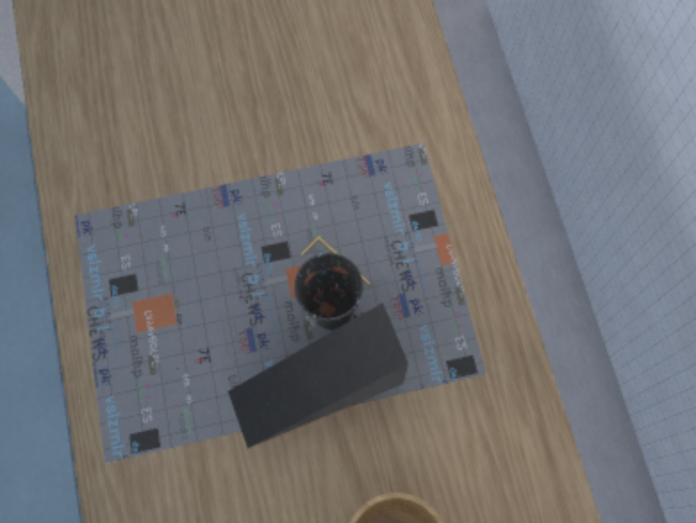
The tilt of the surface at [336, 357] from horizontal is 35°.
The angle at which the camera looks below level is 74°.
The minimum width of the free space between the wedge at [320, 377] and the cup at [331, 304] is 0.3 inches.
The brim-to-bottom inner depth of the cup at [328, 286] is 3.8 inches.
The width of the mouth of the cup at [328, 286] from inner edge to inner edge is 2.6 inches.
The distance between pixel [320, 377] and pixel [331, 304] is 4.3 inches.
